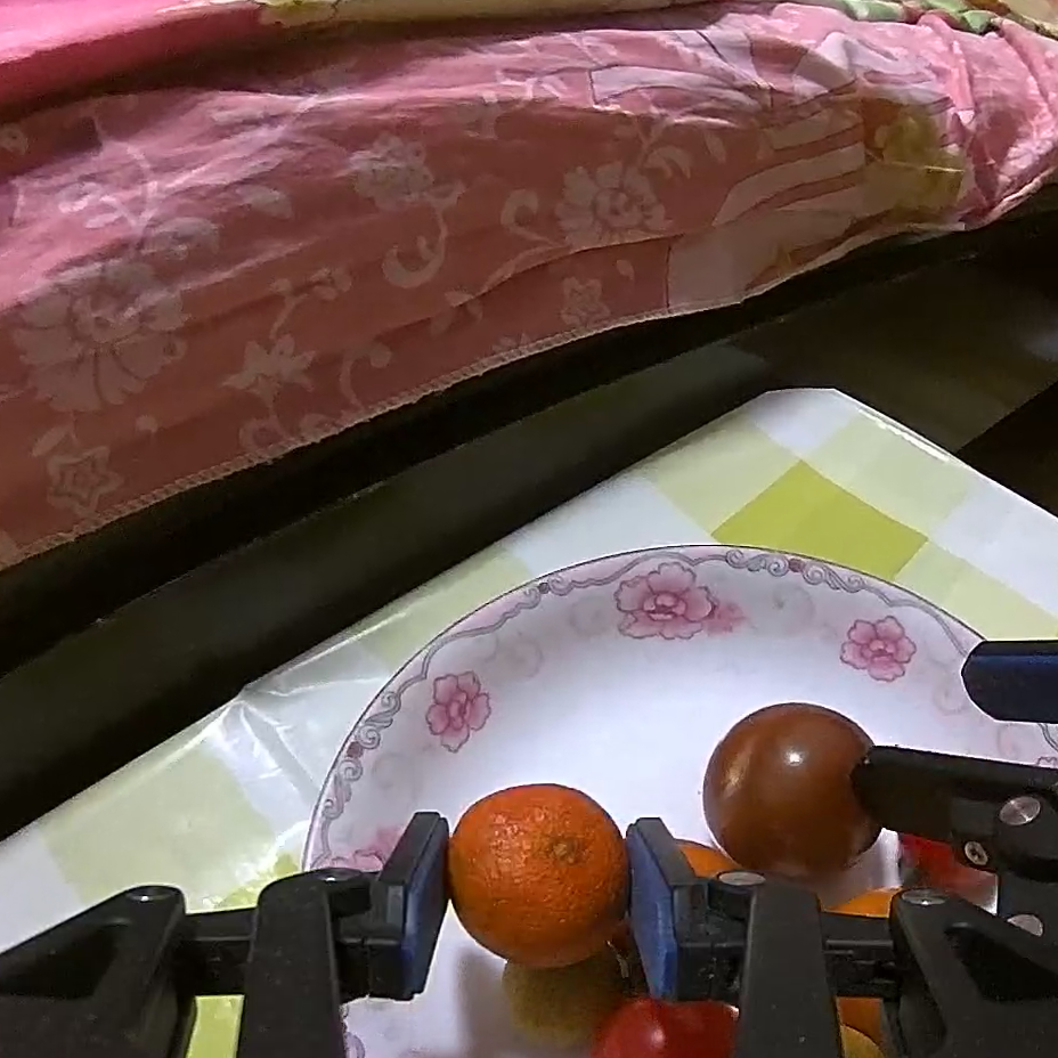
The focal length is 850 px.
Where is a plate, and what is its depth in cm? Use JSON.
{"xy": [602, 676], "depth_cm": 22.6}
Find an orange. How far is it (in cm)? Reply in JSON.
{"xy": [539, 878], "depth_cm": 13.4}
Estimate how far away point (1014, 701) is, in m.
0.160
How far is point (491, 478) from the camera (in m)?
0.265
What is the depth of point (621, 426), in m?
0.290
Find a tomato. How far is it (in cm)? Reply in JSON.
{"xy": [646, 1036], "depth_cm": 14.1}
